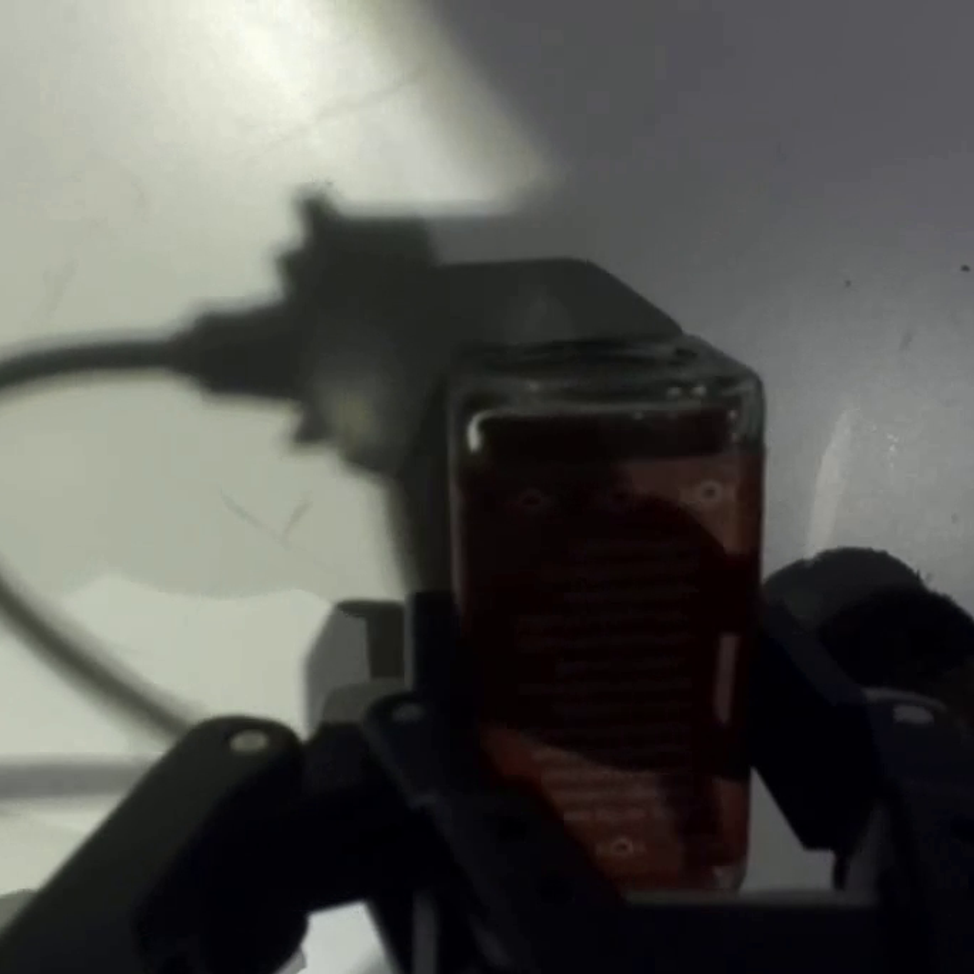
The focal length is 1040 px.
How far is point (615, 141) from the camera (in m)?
0.165
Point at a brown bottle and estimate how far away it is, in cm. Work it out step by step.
Pixel: (604, 429)
Edges: (462, 616), (755, 616)
Apparent span = 755 - 462 = 293 px
Actual span ≈ 4.0 cm
Depth = focal length × actual span / apparent span = 1040 × 4.0 / 293 = 14.2 cm
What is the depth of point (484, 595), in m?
0.141
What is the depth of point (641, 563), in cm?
13.8
